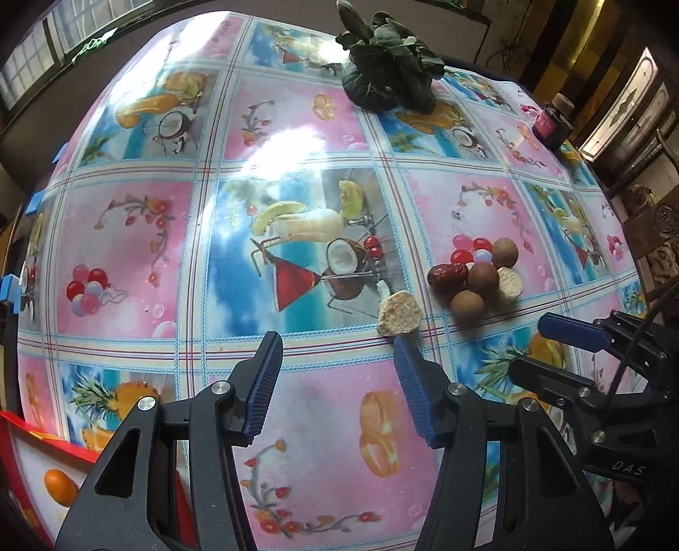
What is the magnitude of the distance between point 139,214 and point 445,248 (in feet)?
0.761

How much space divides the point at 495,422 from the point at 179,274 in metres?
0.189

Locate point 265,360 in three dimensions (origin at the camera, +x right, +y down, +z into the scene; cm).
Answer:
(-2.8, 3.3, 9.7)

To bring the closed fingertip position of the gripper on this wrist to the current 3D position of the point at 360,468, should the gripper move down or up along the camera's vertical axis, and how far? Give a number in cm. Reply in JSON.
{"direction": "down", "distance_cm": 7.5}

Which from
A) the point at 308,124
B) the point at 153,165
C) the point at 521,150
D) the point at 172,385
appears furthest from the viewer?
the point at 521,150

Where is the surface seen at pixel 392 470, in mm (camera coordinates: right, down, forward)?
(33, 113, 119)

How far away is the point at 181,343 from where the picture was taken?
13.9cm

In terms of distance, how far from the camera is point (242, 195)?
7.13 inches

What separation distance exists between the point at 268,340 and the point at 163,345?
87mm

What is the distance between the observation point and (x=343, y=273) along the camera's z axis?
0.534 feet

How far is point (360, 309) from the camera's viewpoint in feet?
0.507

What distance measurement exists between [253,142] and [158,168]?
0.087 m

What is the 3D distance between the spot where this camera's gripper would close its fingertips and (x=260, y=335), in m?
0.046

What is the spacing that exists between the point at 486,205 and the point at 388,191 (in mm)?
93

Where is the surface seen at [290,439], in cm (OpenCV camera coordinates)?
(-2.6, 9.1, 12.4)

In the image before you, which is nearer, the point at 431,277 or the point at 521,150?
the point at 431,277

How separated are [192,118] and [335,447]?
0.919 feet

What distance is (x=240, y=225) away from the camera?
0.171m

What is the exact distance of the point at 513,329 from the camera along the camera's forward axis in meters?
0.157

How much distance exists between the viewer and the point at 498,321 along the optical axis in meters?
0.159

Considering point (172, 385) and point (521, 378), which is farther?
point (172, 385)

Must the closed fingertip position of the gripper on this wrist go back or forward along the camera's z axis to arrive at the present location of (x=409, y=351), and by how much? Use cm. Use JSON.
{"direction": "back", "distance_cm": 2.7}

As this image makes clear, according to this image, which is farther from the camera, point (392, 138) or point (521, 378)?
point (392, 138)

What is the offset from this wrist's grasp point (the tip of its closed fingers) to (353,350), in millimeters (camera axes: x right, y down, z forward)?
(10, 7, 15)

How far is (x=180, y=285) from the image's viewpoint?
0.153 m

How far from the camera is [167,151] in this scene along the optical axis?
169 mm

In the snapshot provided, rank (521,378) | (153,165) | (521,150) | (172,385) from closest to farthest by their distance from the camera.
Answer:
(521,378) → (172,385) → (153,165) → (521,150)
